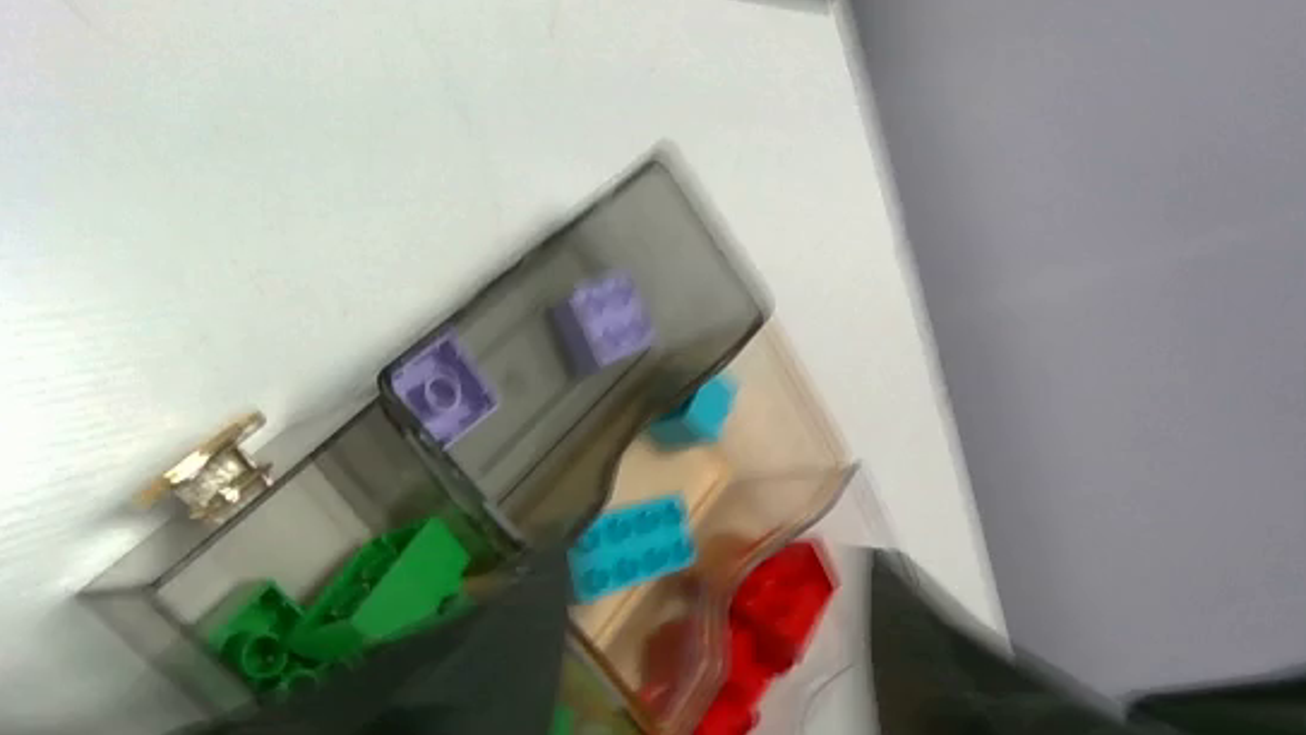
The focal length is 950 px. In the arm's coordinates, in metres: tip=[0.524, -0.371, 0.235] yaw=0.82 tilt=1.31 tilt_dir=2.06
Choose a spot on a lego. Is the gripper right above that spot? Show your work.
Lego: at (639, 541)
Where the gripper would land: (245, 629)
Error right in the image ≈ 0.147 m
Error up in the image ≈ 0.046 m
Image right, in the arm's axes = (cos(yaw), sin(yaw)) = (cos(0.82), sin(0.82)) = (0.682, 0.731)
Image up, in the arm's axes = (-sin(yaw), cos(yaw)) = (-0.731, 0.682)
Move = error right * image right + error up * image up = 0.147 * (0.682, 0.731) + 0.046 * (-0.731, 0.682) = (0.067, 0.139) m
Target = tip + move = (0.524, -0.371) + (0.067, 0.139) = (0.591, -0.232) m
Distance to move = sqrt(0.067^2 + 0.139^2) = 0.154 m
Lined up (within 0.02 m)? 0.154 >= 0.02, so no
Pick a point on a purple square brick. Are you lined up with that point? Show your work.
Purple square brick: at (442, 390)
Where the gripper would land: (245, 629)
Error right in the image ≈ 0.055 m
Error up in the image ≈ 0.086 m
Image right, in the arm's axes = (cos(yaw), sin(yaw)) = (cos(0.82), sin(0.82)) = (0.682, 0.731)
Image up, in the arm's axes = (-sin(yaw), cos(yaw)) = (-0.731, 0.682)
Move = error right * image right + error up * image up = 0.055 * (0.682, 0.731) + 0.086 * (-0.731, 0.682) = (-0.025, 0.099) m
Target = tip + move = (0.524, -0.371) + (-0.025, 0.099) = (0.499, -0.272) m
Distance to move = sqrt((-0.025)^2 + 0.099^2) = 0.102 m
Lined up (within 0.02 m)? 0.102 >= 0.02, so no
